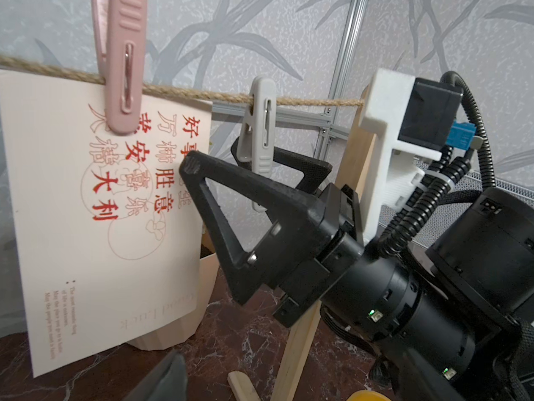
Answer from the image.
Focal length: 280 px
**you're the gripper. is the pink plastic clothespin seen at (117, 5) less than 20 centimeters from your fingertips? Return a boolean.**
true

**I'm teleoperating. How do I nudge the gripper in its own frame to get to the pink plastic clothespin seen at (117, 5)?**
left 6.9 centimeters, up 10.2 centimeters, forward 7.0 centimeters

